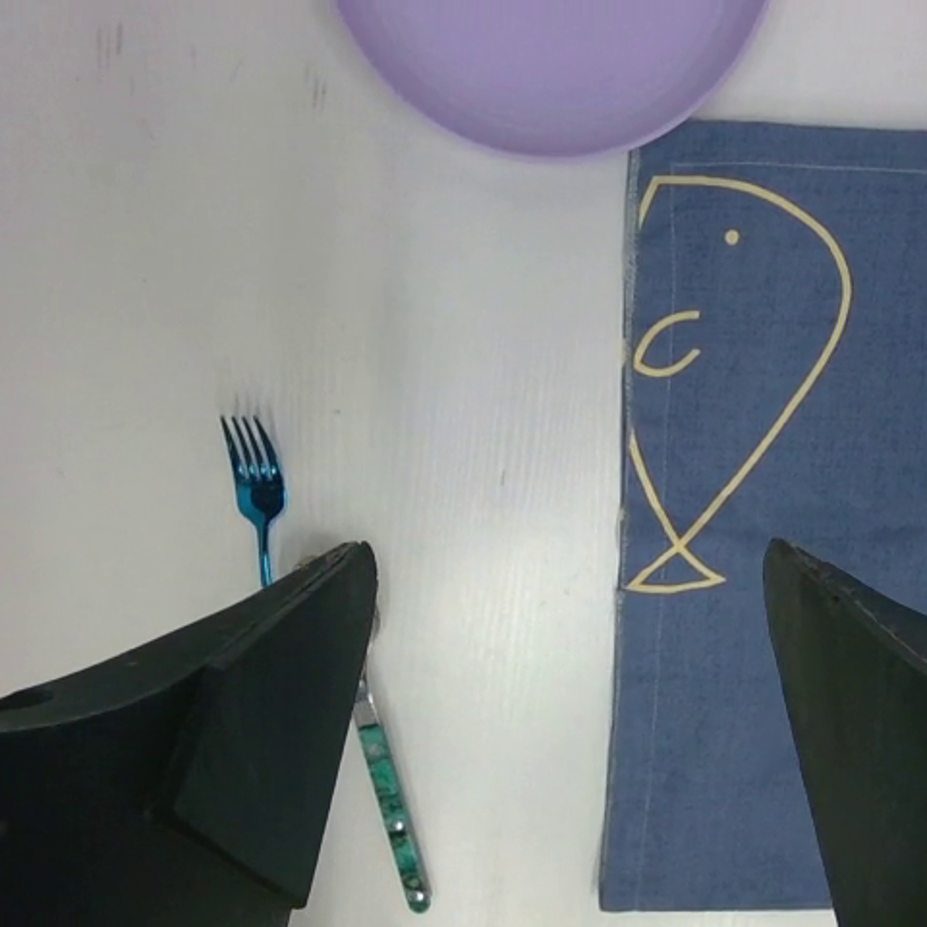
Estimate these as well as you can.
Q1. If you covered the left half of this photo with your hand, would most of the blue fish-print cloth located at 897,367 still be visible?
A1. Yes.

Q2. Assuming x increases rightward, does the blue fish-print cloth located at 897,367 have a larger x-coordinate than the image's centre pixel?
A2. Yes.

